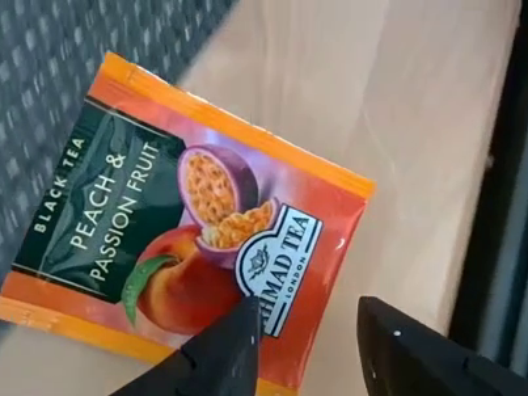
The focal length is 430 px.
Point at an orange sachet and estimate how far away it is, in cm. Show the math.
Pixel: (182, 224)
Edge pixels: (52, 184), (331, 288)
Size in pixels = sqrt((331 - 52)^2 + (288 - 184)^2) = 298 px
True size ≈ 7.6 cm
Depth = focal length * true size / size in pixels = 430 * 7.6 / 298 = 11.0 cm
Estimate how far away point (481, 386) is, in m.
0.062
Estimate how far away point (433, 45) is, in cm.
13.7
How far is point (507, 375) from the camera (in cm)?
6.5
